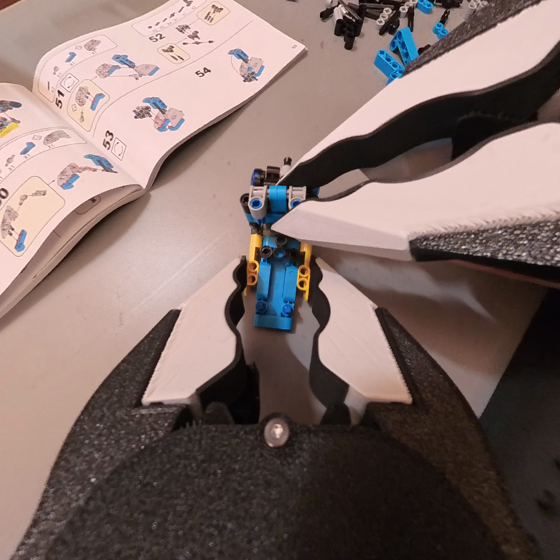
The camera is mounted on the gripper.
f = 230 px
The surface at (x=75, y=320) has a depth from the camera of 14.6 centimetres.
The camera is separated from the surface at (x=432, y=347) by 14.9 centimetres.
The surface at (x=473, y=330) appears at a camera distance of 15.2 centimetres.
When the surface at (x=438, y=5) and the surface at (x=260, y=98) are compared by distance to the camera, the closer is the surface at (x=260, y=98).
